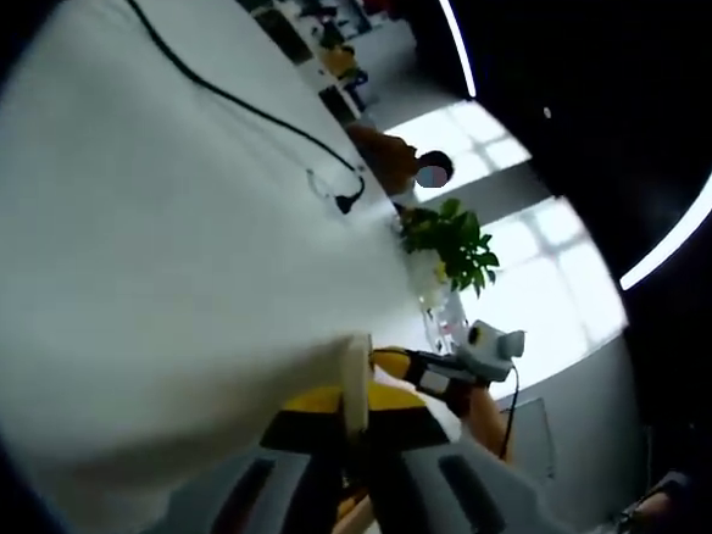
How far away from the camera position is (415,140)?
3366mm

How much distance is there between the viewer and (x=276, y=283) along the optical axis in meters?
0.22

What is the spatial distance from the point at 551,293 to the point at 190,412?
2.78 metres

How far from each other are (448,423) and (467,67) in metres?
3.97

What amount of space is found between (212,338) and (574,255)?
9.826 feet

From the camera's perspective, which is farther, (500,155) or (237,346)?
(500,155)

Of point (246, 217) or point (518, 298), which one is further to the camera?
point (518, 298)

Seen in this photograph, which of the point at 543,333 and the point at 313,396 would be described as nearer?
the point at 313,396

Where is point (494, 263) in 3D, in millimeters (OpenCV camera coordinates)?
(526, -13, 873)

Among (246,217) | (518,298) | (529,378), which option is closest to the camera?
(246,217)

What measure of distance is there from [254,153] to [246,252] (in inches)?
5.75

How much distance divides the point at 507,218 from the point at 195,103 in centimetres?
290.1

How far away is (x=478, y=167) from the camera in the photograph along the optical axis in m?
2.82

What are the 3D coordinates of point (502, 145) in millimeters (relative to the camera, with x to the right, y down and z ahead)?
(1975, -1643, 2751)

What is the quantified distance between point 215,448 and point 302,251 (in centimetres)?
22.8

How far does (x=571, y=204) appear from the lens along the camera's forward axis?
6.824 feet

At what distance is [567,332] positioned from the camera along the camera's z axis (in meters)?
1.80

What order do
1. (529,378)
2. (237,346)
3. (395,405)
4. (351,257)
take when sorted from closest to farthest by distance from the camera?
(395,405) → (237,346) → (351,257) → (529,378)

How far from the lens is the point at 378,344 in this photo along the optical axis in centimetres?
39.5

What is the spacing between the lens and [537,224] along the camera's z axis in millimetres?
2238

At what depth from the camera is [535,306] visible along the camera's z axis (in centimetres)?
203.1

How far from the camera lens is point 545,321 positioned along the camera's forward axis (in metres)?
1.94

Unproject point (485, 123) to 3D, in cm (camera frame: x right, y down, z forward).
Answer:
(189.3, -210.1, 295.9)
